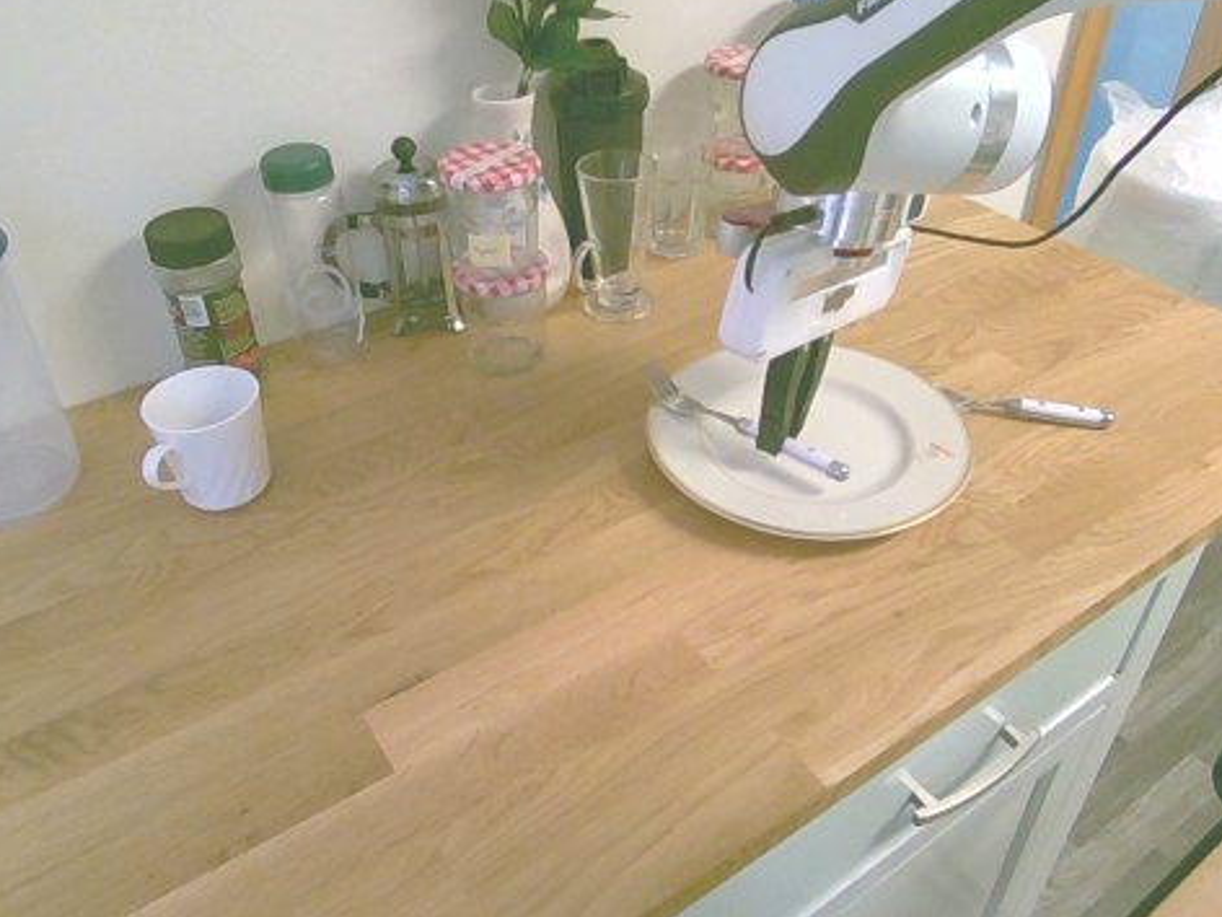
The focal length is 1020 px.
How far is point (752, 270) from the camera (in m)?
0.639
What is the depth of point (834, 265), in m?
0.693
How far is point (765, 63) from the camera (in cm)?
53.8
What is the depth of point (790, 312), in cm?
67.0
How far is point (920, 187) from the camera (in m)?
0.567
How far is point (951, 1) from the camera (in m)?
0.443
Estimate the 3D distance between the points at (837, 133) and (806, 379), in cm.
27.1
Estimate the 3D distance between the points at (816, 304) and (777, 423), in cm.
10.8
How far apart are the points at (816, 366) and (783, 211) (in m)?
0.130
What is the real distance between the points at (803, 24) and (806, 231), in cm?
17.2
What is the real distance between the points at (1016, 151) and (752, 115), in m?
0.148
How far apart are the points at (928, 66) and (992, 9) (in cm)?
4.1
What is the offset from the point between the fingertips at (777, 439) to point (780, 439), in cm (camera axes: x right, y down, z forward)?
0.0, 0.0, -1.3
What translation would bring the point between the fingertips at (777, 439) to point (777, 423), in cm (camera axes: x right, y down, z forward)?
-0.3, -1.2, -1.8
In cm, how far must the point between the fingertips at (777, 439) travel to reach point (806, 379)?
5.5
